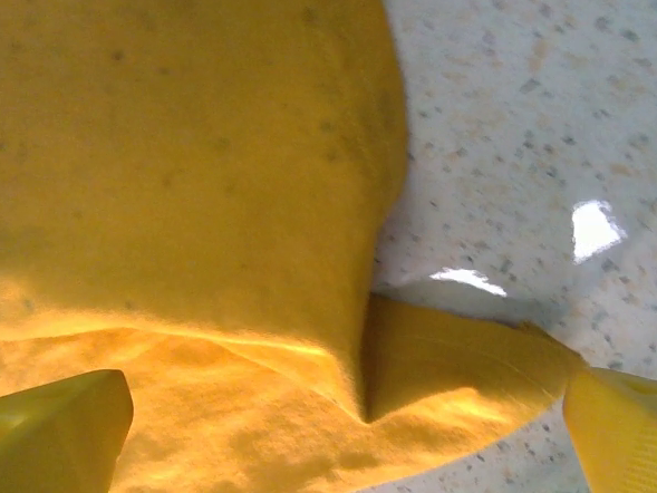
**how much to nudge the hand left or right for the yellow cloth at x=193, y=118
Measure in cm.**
Approximately 4.4cm left.

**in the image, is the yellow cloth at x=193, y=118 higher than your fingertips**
Yes.

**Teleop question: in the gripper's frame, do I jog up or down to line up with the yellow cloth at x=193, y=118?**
It's up in the gripper's frame.

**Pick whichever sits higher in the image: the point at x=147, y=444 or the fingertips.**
In the image, the fingertips appear higher than the point at x=147, y=444.

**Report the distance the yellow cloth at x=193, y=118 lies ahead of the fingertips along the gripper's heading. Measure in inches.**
2.3in or so.

